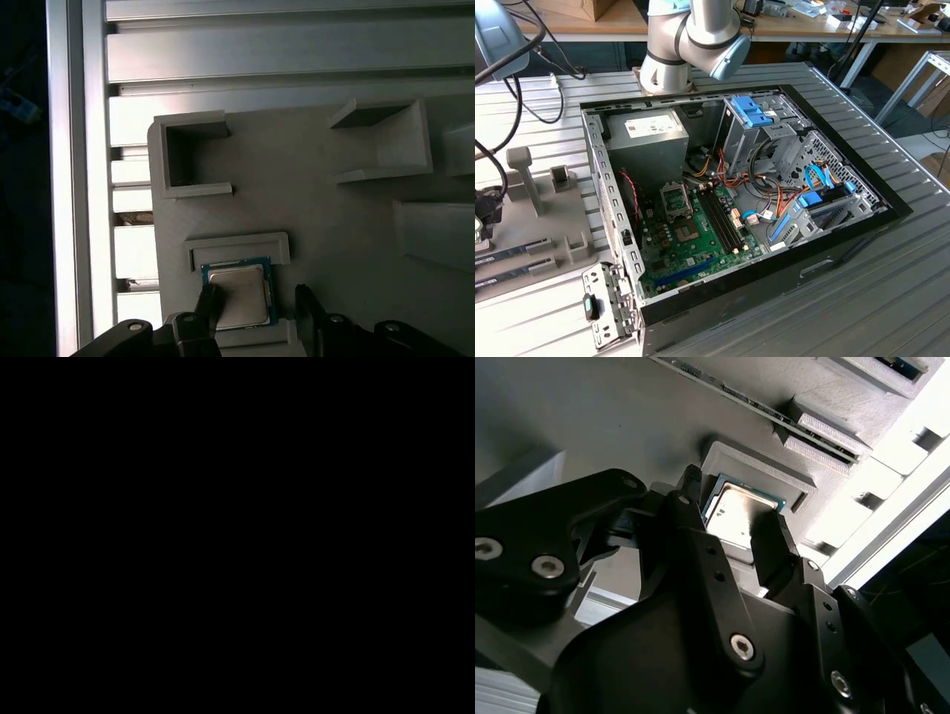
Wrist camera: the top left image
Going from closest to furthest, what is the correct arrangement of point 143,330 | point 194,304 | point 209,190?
point 143,330 < point 209,190 < point 194,304

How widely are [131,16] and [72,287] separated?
0.561 feet

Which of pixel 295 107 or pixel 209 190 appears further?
pixel 295 107

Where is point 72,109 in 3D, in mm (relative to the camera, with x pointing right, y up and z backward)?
(-101, 45, -180)

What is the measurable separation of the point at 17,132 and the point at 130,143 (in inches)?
42.22

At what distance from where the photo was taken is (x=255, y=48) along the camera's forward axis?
183 millimetres

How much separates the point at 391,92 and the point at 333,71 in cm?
3.9

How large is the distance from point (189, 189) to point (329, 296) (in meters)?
0.105

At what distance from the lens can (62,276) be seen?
17.4cm

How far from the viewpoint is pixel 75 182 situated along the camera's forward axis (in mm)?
178

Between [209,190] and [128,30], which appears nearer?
[209,190]

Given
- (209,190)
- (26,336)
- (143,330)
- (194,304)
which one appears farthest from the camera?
(26,336)

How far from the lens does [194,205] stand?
0.171m

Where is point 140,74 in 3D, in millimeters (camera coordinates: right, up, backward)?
(-61, 67, -182)

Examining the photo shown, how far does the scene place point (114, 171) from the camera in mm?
180

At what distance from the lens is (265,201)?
6.75 inches

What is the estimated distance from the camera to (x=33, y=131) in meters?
0.994

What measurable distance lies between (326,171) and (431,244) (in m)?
0.065

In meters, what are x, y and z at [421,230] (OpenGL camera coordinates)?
(0.096, -0.025, -0.152)

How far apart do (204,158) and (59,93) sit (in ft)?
0.325

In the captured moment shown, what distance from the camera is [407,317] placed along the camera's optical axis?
0.560ft

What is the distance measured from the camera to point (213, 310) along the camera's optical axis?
4.88 inches

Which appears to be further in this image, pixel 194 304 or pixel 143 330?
pixel 194 304
